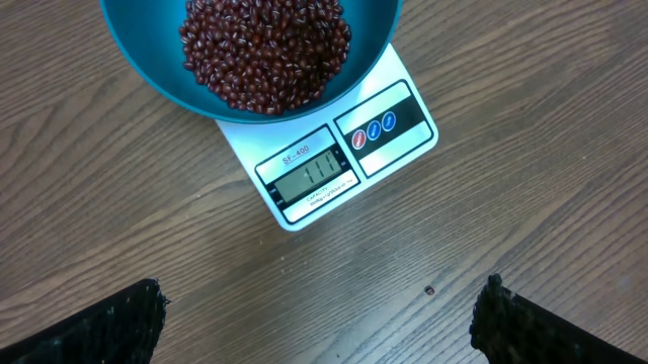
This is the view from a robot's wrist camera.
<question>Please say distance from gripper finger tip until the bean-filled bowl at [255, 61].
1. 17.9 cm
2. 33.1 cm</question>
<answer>1. 17.9 cm</answer>
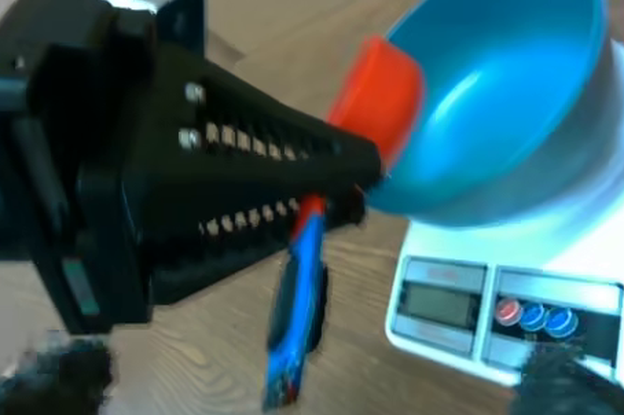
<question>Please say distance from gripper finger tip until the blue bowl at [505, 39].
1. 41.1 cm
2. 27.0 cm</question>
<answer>2. 27.0 cm</answer>
